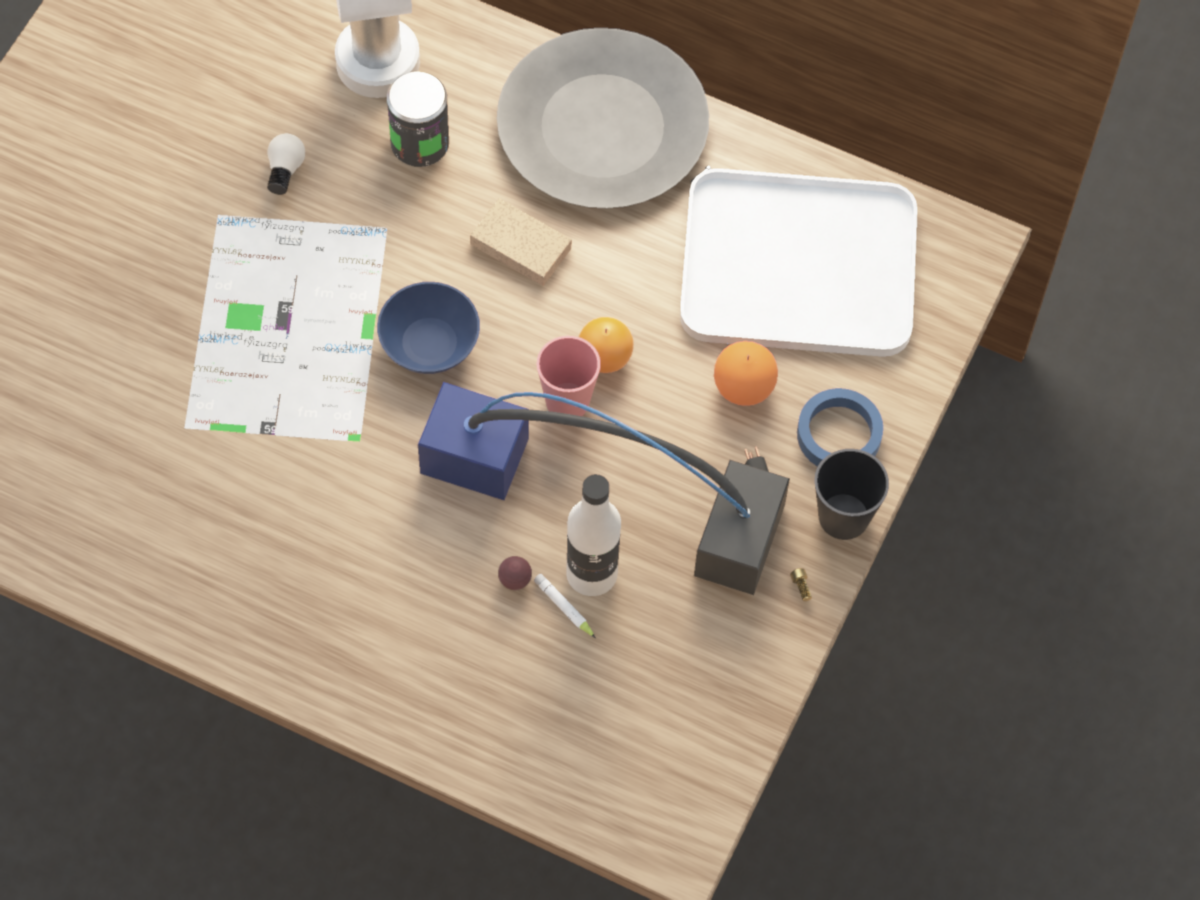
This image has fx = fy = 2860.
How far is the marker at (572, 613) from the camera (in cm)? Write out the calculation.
Real span ~ 10.0 cm
Endpoints: (536, 576), (595, 637)
Span in pixels = sqrt((595 - 536)**2 + (637 - 576)**2) = 85 px
Depth = focal length * real span / span in pixels = 2860 * 10.0 / 85 = 336.5 cm
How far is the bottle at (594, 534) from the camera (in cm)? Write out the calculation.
Real span ~ 5.8 cm
Endpoints: (567, 534), (619, 535)
Span in pixels = sqrt((619 - 567)**2 + (535 - 534)**2) = 52 px
Depth = focal length * real span / span in pixels = 2860 * 5.8 / 52 = 319.0 cm
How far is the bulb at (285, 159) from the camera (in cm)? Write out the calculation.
Real span ~ 7.4 cm
Endpoints: (285, 193), (286, 134)
Span in pixels = sqrt((286 - 285)**2 + (193 - 134)**2) = 59 px
Depth = focal length * real span / span in pixels = 2860 * 7.4 / 59 = 358.7 cm
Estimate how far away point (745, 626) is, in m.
3.31
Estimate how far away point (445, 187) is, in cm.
356.5
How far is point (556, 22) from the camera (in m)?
4.15
